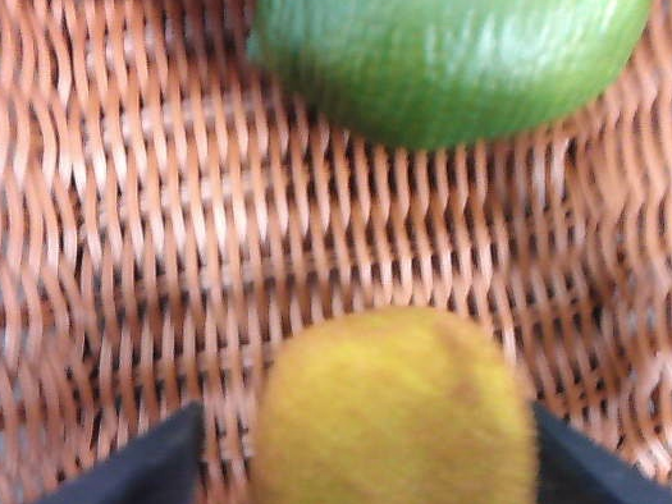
How far do the fingertips need to slide left or right to match up with the fuzzy yellow-brown kiwifruit at (391, 441)?
Right: 4 mm.
Along the approach vector, what's the offset from the TCP to the green mango-like fruit at (453, 46)?
10 mm.
Based on this wrist cam shot, is the green mango-like fruit at (453, 46) left of where the TCP is now? Return a boolean.
False
For the green mango-like fruit at (453, 46), give the up-or-down offset from the gripper's boresight in the wrist image.
Up: 73 mm.
